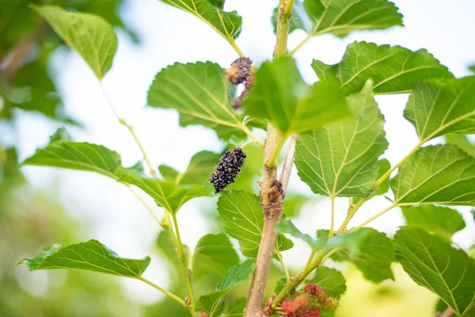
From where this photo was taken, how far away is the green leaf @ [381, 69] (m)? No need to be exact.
0.34

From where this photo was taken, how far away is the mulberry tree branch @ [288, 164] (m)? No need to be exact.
0.34

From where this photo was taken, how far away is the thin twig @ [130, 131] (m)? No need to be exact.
0.38

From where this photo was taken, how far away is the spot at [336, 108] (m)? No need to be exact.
0.28

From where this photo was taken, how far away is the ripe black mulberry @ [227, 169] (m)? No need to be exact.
0.35

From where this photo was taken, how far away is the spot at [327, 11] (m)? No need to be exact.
0.35

